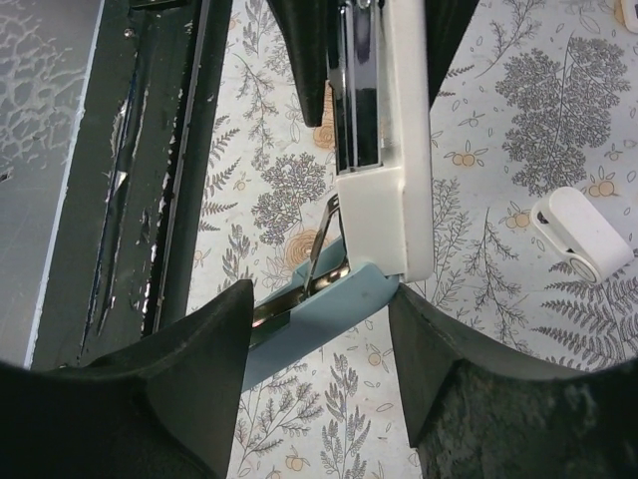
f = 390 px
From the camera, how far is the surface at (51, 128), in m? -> 0.427 m
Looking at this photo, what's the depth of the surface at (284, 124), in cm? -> 35.3 cm
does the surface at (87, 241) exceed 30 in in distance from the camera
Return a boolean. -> False
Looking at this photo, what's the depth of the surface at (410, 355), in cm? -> 11.4 cm
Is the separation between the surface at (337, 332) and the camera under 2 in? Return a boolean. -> False
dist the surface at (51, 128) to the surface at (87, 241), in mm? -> 150 mm
